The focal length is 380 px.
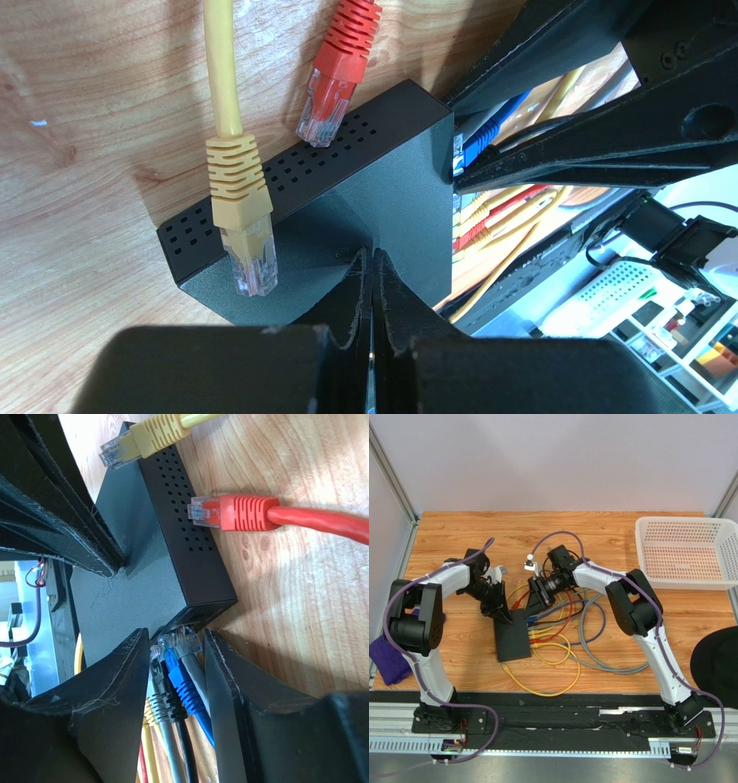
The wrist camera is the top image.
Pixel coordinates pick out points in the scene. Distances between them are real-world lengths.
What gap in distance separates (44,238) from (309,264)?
0.245 ft

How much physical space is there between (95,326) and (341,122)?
111mm

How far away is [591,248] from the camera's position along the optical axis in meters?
0.524

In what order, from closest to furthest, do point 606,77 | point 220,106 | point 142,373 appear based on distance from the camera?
1. point 142,373
2. point 220,106
3. point 606,77

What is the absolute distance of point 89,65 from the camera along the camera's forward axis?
0.263 ft

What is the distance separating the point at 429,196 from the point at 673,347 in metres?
4.605

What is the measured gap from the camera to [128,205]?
107 mm

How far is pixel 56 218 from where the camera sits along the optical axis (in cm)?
9.7

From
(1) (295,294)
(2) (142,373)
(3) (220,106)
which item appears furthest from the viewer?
(1) (295,294)

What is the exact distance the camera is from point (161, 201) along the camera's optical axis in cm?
11.1

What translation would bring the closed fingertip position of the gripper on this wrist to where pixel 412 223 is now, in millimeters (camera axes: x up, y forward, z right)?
(13, 5, 16)

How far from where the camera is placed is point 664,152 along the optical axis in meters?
0.116

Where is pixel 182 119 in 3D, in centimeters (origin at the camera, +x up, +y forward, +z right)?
(2.5, 9.9, -5.1)

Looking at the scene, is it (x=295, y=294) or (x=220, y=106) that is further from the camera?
(x=295, y=294)

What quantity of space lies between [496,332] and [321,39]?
596 millimetres

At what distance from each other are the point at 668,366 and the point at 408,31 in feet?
15.043

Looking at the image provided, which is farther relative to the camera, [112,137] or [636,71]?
[636,71]

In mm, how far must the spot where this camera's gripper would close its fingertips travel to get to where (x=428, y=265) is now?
51

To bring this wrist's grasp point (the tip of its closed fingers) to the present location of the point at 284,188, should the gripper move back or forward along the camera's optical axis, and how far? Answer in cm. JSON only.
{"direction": "back", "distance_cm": 3.2}

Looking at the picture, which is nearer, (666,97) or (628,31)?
(666,97)

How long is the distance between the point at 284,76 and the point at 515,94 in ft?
0.296

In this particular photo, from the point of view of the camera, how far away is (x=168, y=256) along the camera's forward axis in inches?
4.32

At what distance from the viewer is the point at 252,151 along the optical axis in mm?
92

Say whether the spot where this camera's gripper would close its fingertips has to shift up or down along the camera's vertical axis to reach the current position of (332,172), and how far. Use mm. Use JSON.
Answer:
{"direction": "up", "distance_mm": 31}

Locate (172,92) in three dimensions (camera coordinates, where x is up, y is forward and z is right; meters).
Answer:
(0.030, 0.093, -0.051)

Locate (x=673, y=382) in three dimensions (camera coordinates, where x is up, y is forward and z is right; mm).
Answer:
(-1600, 3422, 2763)

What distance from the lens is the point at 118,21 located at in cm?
7.8
